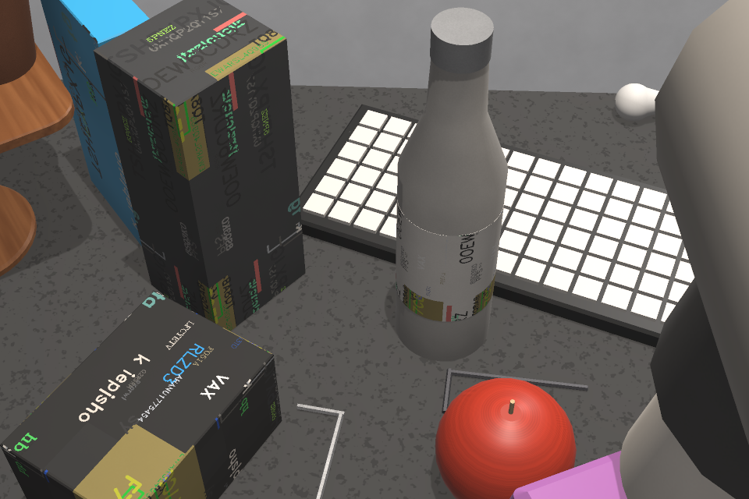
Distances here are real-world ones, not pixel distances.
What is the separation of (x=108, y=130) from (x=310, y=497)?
25.6cm

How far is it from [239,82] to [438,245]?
13.9cm

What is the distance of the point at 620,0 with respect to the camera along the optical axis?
1.192 m

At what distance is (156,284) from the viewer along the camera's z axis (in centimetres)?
69.9

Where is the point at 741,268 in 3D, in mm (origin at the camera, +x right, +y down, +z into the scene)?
(82, 4, 240)

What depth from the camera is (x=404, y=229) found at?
1.959ft

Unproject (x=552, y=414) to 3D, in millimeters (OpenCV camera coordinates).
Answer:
(94, 87, 563)

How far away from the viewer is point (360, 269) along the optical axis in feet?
2.348

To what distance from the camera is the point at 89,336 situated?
67.9cm

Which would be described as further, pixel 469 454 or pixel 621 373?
pixel 621 373

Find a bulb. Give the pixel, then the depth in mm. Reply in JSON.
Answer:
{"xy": [635, 101], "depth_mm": 793}

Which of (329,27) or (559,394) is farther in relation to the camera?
(329,27)

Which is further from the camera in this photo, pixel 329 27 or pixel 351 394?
pixel 329 27

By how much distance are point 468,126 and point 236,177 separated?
0.460 feet

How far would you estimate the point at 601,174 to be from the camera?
755mm

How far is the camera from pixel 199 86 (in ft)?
1.778

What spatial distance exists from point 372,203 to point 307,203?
0.045 meters

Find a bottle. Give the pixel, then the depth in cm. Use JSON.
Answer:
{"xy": [450, 198], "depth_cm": 56.0}

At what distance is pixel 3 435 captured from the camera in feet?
2.068
